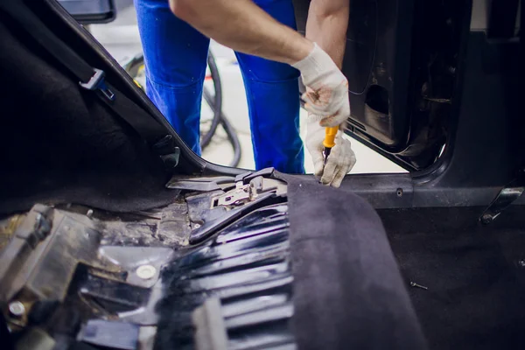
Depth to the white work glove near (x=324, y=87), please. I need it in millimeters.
1325 millimeters.
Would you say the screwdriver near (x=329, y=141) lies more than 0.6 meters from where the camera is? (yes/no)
Yes.
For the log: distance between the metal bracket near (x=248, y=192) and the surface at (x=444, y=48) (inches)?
20 inches.
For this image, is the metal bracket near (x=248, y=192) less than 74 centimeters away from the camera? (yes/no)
No.
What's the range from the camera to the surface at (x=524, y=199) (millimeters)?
1440 millimeters.
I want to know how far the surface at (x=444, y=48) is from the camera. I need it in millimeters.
1387 millimeters.
